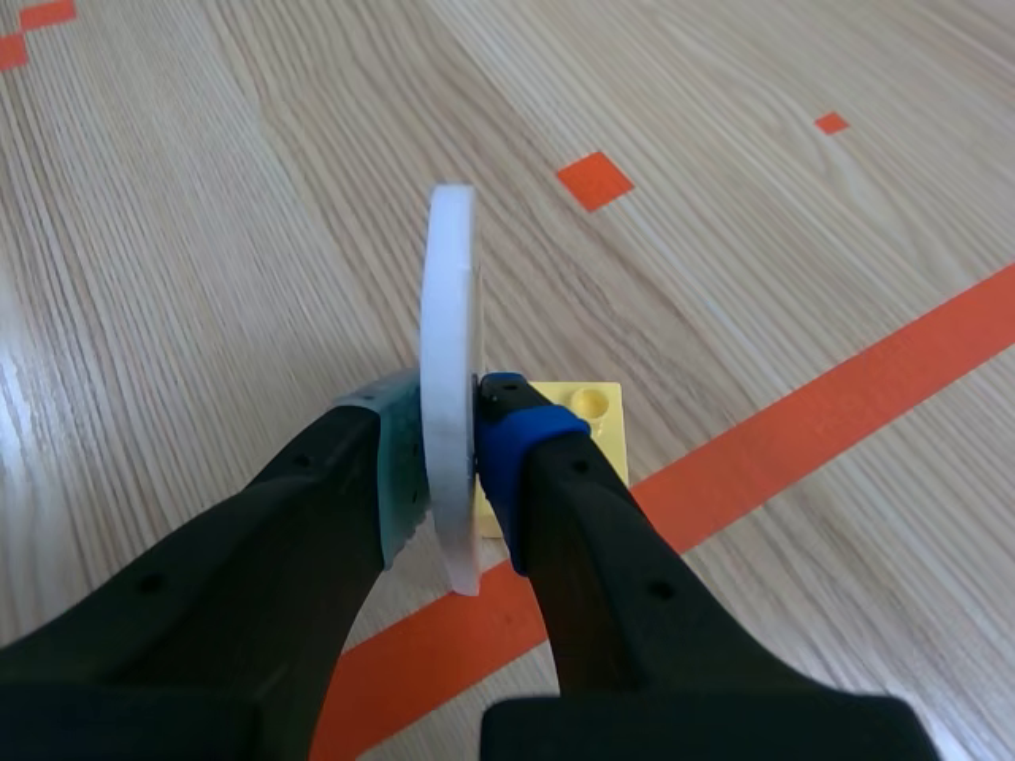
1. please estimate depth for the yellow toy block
~137 mm
